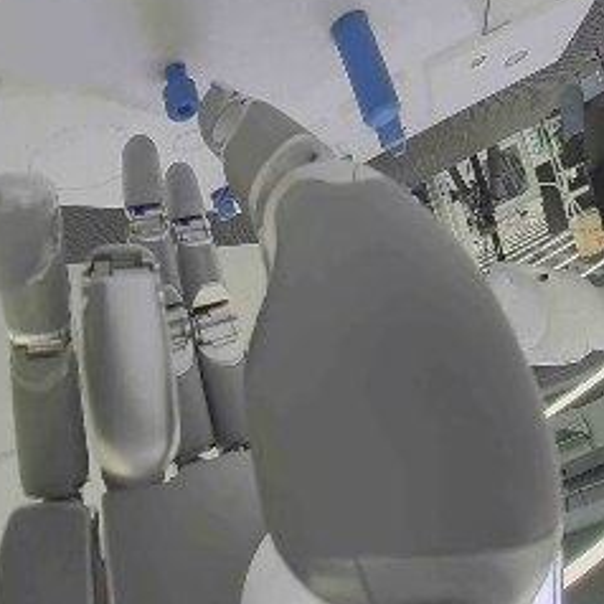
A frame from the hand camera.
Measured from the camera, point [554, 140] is 2772 millimeters away.
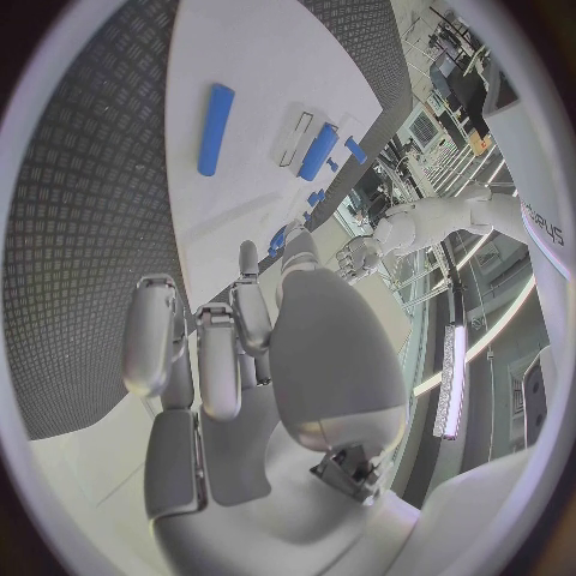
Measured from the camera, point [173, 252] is 157 millimeters away.
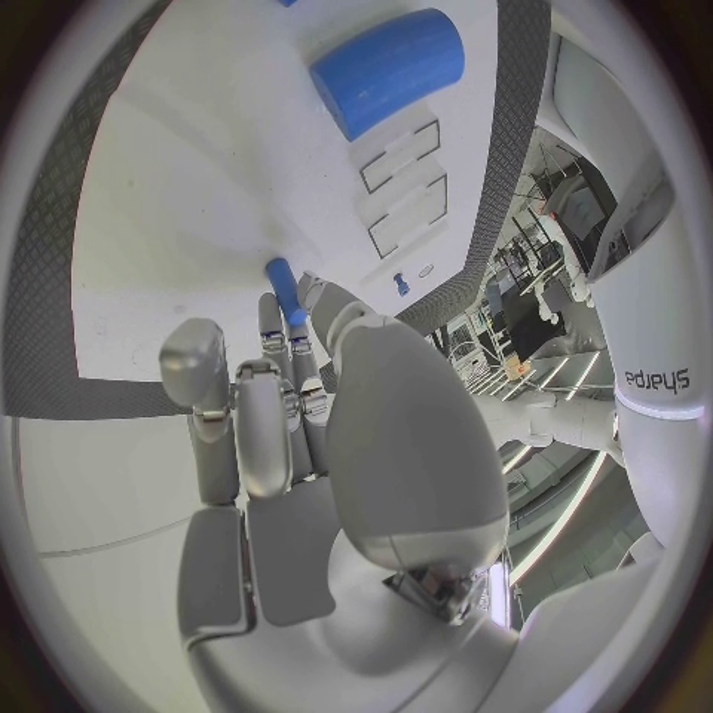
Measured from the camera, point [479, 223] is 218 millimeters away.
